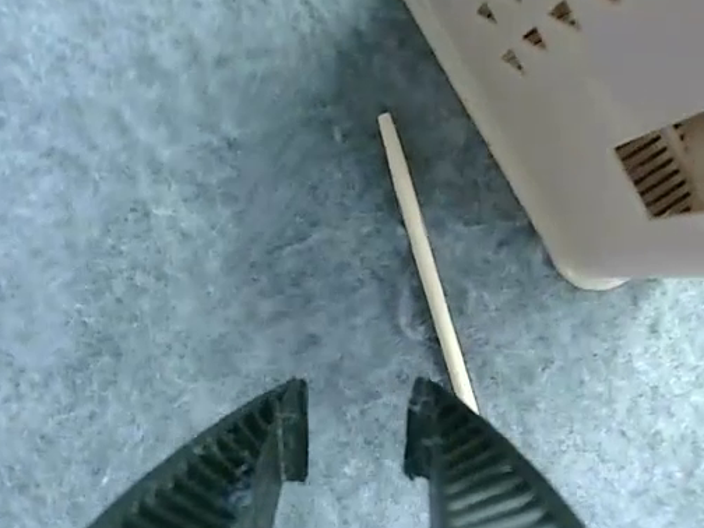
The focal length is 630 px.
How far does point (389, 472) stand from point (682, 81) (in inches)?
5.66

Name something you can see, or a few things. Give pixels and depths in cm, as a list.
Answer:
- grey table [95,155]: 19.9 cm
- basket [583,113]: 17.1 cm

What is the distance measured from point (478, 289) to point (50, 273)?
0.457ft

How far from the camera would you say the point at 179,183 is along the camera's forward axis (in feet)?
0.665

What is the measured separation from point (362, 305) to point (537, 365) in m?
0.066

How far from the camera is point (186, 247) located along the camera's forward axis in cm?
20.2

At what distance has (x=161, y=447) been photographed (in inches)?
7.77

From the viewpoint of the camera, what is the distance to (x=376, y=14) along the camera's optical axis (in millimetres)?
218

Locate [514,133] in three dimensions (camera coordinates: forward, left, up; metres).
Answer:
(0.208, -0.053, 0.043)

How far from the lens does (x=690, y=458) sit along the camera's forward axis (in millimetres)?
231

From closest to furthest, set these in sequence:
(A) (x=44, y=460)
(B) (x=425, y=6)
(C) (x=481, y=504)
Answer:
1. (C) (x=481, y=504)
2. (A) (x=44, y=460)
3. (B) (x=425, y=6)

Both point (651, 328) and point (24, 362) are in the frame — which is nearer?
point (24, 362)

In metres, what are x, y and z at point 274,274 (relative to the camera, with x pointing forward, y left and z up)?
(0.207, 0.025, -0.003)

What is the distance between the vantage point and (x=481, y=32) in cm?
19.2

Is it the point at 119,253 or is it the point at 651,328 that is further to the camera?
the point at 651,328

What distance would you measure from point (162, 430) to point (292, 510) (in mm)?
49

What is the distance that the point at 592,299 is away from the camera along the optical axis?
22.7 cm

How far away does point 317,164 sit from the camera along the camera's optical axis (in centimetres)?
21.1
